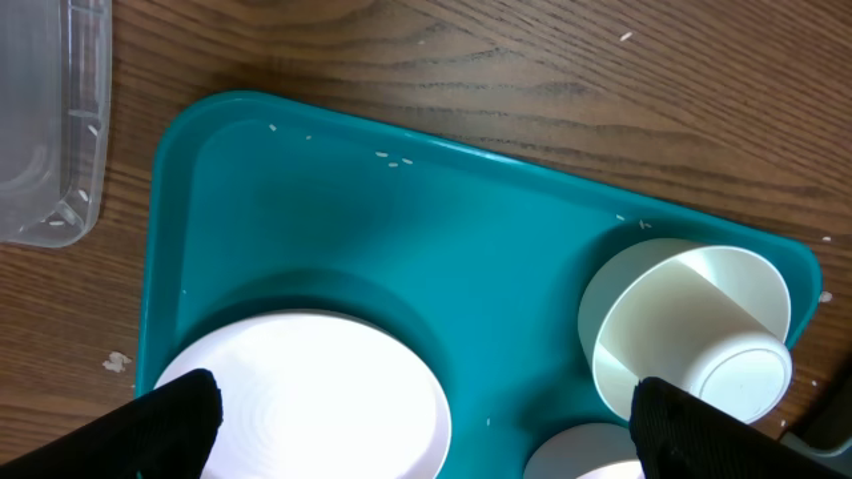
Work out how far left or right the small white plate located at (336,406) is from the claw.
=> About 6cm left.
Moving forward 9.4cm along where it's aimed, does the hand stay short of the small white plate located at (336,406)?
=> Yes.
